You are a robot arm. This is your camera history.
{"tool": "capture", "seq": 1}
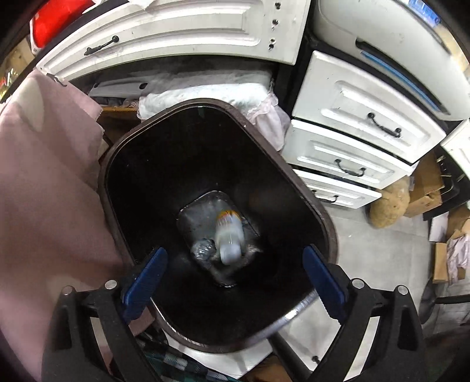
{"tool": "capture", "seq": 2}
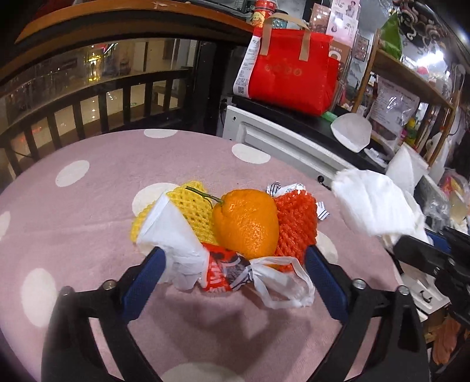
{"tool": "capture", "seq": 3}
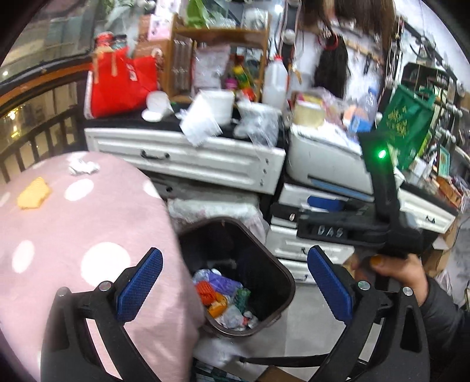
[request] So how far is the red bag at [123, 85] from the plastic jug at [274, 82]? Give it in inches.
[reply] 20.3 inches.
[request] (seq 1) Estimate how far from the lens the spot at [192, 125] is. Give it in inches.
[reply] 10.1 inches.
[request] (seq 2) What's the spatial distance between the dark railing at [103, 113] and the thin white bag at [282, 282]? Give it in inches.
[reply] 39.4 inches.
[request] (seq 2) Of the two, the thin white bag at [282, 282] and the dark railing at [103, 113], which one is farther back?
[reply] The dark railing.
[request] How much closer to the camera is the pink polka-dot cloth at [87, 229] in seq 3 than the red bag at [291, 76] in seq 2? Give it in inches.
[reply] 7.3 inches.
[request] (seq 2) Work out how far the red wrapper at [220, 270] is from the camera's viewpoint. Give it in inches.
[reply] 4.6 inches.
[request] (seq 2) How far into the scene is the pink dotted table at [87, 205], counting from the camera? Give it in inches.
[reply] 6.7 inches.
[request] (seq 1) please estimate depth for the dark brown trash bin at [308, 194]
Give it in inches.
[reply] 7.2 inches.
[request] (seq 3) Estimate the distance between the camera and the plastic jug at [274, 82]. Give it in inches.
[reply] 20.1 inches.
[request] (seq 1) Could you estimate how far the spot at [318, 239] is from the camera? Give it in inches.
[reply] 7.3 inches.
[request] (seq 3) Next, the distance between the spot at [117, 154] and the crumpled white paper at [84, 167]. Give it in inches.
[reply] 11.6 inches.
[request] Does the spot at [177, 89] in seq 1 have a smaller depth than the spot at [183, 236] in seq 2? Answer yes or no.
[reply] No.
